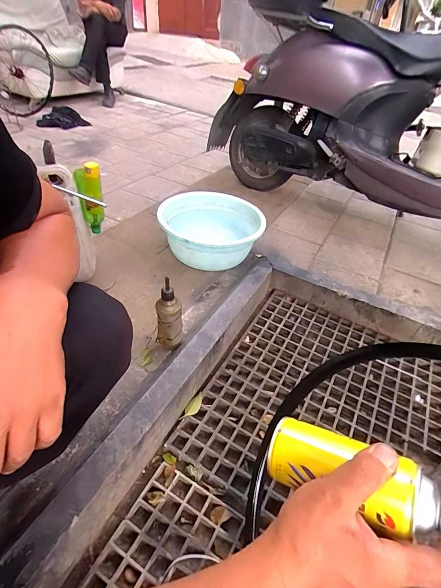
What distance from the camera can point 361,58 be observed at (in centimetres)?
107.3

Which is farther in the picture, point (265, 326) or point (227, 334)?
point (265, 326)

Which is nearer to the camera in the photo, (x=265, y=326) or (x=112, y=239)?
(x=265, y=326)

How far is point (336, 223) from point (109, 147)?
4.644 ft

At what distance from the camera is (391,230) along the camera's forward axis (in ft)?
4.559

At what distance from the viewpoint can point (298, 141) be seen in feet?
4.184

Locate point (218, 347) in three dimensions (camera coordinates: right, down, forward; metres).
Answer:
(-0.006, 0.142, 0.819)

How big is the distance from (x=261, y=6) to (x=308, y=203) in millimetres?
796

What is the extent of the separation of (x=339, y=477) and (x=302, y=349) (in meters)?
0.676

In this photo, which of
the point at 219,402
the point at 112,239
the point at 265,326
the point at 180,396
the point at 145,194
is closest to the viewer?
the point at 180,396

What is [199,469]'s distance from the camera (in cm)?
66.4

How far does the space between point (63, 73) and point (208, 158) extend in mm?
1385

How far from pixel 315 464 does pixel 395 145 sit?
131.3cm

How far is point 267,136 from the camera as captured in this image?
4.402 ft

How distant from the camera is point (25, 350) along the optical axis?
0.815 feet

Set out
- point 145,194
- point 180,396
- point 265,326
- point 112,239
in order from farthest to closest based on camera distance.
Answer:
1. point 145,194
2. point 112,239
3. point 265,326
4. point 180,396

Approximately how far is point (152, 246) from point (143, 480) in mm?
763

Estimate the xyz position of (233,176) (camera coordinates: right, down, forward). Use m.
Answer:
(0.073, -0.644, 1.682)

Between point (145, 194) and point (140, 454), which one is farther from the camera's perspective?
point (145, 194)

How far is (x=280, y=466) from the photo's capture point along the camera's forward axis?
30.9 cm

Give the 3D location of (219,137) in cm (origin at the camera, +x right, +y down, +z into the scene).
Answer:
(-0.7, -82.7, 162.5)

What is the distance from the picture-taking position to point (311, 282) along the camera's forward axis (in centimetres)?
101.7

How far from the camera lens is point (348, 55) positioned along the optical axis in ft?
3.522
